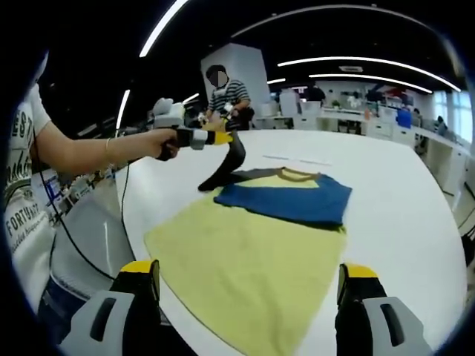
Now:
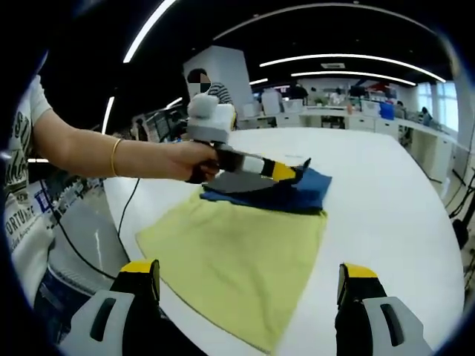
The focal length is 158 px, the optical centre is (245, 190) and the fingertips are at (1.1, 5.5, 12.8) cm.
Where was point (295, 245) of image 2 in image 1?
[311, 261]
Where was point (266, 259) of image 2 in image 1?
[279, 272]
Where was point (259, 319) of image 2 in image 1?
[268, 336]
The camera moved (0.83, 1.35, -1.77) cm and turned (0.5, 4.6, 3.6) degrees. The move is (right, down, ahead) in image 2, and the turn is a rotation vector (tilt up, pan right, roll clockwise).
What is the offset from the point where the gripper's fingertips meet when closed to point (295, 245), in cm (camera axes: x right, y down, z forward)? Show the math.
In image 1: (311, 261)
Lens distortion: too large to triangulate
Depth ≈ 21.7 cm
Right of the camera ≈ 7.4 cm
Down from the camera ≈ 8.1 cm
From the fingertips = (right, down, depth) - fingertips = (7.4, 8.1, 21.7) - (1.1, 5.5, 12.8) = (6.3, 2.6, 8.9) cm
Between the fingers? no
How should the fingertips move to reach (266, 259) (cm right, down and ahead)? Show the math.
In image 1: (279, 272)
Lens distortion: too large to triangulate
Depth ≈ 20.8 cm
Right of the camera ≈ 2.9 cm
Down from the camera ≈ 9.9 cm
From the fingertips = (right, down, depth) - fingertips = (2.9, 9.9, 20.8) - (1.1, 5.5, 12.8) = (1.8, 4.4, 8.0) cm
Between the fingers? no
